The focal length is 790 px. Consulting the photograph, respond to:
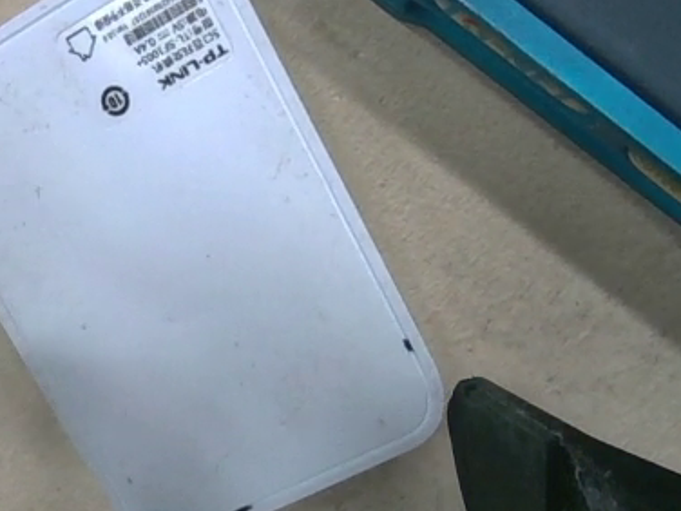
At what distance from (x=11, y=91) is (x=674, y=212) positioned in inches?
4.95

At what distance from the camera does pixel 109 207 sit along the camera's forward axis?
0.462ft

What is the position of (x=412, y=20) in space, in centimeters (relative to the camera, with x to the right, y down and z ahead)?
(1.3, -4.4, 15.4)

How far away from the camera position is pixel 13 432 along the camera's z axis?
170 mm

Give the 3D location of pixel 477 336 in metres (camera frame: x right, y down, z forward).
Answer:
(0.028, 0.017, 0.169)

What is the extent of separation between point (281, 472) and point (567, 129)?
0.084 metres

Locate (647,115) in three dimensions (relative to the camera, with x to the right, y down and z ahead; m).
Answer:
(0.043, -0.020, 0.120)

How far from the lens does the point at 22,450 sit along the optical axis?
170mm

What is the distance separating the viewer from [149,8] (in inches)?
5.37

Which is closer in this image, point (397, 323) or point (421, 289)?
point (397, 323)

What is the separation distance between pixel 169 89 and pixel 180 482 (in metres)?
0.074

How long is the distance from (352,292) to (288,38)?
0.053 meters

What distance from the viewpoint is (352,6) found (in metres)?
0.159

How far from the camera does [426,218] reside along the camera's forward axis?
165 mm

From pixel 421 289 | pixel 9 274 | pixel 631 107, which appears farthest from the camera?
pixel 421 289

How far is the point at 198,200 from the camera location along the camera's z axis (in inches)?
5.56

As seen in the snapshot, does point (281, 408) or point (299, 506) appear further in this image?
point (299, 506)

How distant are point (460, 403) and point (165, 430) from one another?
56 millimetres

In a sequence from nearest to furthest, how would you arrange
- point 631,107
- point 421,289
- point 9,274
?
point 631,107
point 9,274
point 421,289

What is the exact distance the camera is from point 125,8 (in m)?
0.136

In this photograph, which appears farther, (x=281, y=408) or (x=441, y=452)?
(x=441, y=452)

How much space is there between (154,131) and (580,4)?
0.071m

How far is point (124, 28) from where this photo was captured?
0.137 m
